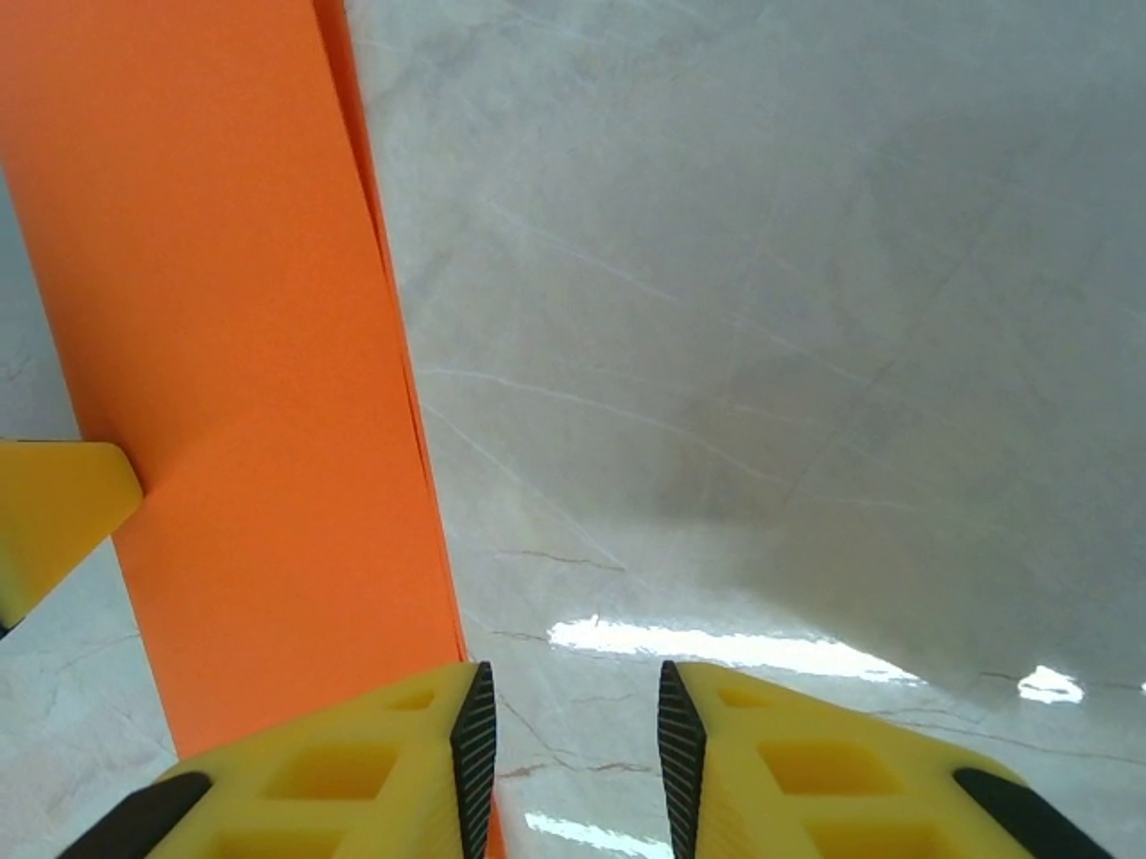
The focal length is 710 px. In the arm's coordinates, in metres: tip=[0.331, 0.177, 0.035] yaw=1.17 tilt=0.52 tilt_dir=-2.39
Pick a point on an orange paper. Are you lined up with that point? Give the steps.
Orange paper: pixel (185, 142)
Where the gripper would land: (647, 610)
Offset right in the picture ~ -0.093 m
Offset up in the picture ~ 0.079 m
Picture right, in the arm's axes = (cos(yaw), sin(yaw)) = (cos(1.17), sin(1.17)) = (0.390, 0.921)
Picture up, in the arm's axes = (-sin(yaw), cos(yaw)) = (-0.921, 0.390)
Move = offset right * picture right + offset up * picture up = -0.093 * (0.390, 0.921) + 0.079 * (-0.921, 0.390) = (-0.109, -0.055) m
Goal = tip + move = (0.331, 0.177) + (-0.109, -0.055) = (0.222, 0.122) m
Distance to move = sqrt((-0.109)**2 + (-0.055)**2) = 0.122 m
Lined up (within 0.02 m)? 0.122 >= 0.02, so no
